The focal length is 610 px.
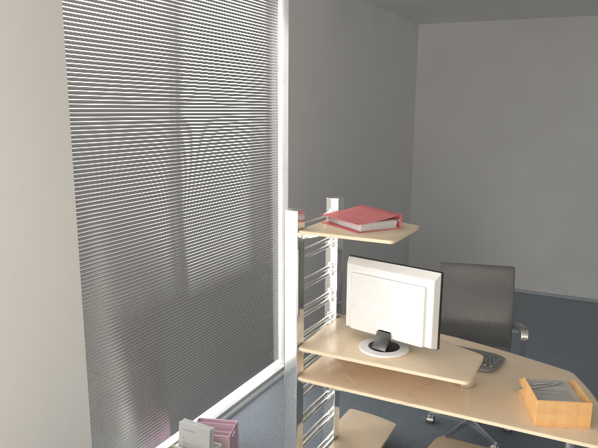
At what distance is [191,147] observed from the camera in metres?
3.61

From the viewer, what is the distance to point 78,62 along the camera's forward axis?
9.22 feet

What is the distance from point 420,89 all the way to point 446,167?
37.5 inches

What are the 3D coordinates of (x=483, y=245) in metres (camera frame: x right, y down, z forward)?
(2.14, 0.26, 7.02)

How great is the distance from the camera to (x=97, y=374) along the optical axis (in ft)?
10.1

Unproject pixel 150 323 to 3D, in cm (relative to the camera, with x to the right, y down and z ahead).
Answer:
(-83, 56, 341)

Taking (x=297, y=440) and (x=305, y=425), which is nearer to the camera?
(x=297, y=440)

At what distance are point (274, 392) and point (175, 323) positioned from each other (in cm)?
118

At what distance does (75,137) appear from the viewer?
9.30ft

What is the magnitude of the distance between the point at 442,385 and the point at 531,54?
4731mm

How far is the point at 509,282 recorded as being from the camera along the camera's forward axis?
153 inches

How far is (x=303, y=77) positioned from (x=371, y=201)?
6.28ft

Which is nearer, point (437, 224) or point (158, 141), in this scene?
point (158, 141)

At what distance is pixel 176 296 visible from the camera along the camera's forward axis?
360cm

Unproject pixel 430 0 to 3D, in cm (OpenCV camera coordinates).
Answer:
(117, -199, 541)

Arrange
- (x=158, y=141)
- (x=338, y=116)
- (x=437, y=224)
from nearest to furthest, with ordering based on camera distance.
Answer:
(x=158, y=141), (x=338, y=116), (x=437, y=224)

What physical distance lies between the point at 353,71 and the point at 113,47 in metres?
2.86

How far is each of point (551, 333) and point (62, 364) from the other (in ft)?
14.7

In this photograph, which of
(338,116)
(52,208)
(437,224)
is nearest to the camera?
(52,208)

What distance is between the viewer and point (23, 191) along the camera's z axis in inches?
99.8

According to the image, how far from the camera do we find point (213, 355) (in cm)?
400

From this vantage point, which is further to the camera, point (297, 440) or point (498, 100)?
point (498, 100)

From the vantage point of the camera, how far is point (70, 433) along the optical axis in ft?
9.44
